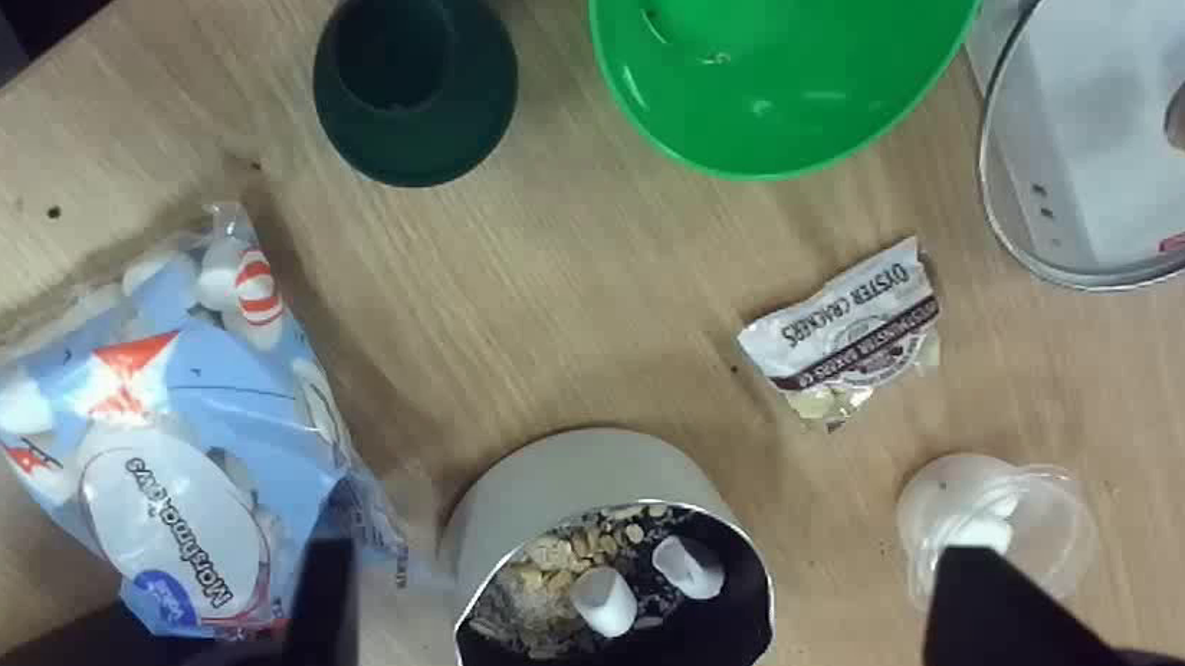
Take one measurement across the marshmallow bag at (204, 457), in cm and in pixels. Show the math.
Physical size: about 13.1 cm
Edge pixels: (80, 540), (325, 379)
Size in pixels = sqrt((325 - 80)^2 + (540 - 379)^2) = 293 px
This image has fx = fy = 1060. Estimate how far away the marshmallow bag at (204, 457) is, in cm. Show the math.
Distance from the camera = focal length * physical size / size in pixels = 1060 * 13.1 / 293 = 47.4 cm
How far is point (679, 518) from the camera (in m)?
0.581
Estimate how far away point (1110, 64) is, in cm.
44.2
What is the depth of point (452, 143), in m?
0.413
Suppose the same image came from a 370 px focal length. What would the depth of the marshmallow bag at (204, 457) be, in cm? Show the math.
Distance from the camera = focal length * physical size / size in pixels = 370 * 13.1 / 293 = 16.5 cm
